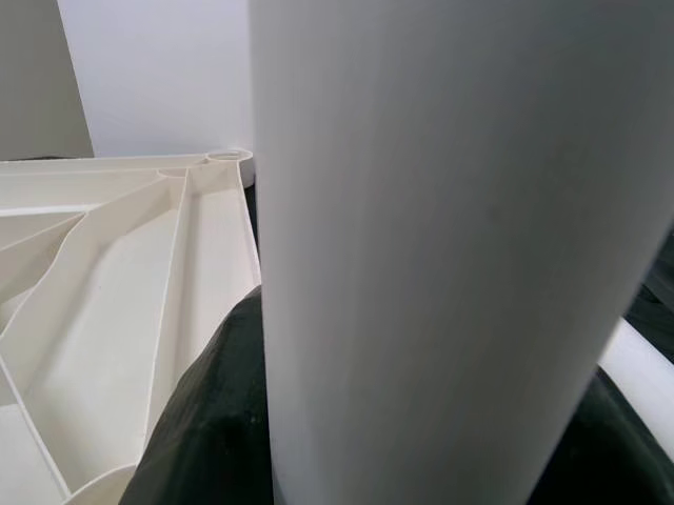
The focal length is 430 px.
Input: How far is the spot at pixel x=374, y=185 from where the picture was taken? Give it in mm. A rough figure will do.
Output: 47 mm
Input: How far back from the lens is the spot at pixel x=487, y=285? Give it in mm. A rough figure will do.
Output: 47 mm
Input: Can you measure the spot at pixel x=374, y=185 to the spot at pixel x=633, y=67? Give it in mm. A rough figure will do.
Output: 27 mm
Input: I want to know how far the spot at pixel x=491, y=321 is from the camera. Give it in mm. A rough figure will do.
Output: 49 mm
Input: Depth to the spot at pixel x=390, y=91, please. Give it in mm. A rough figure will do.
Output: 44 mm
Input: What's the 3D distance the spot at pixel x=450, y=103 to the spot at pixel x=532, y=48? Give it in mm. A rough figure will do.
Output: 9 mm
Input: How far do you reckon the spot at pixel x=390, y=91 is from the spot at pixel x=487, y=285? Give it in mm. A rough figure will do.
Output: 24 mm
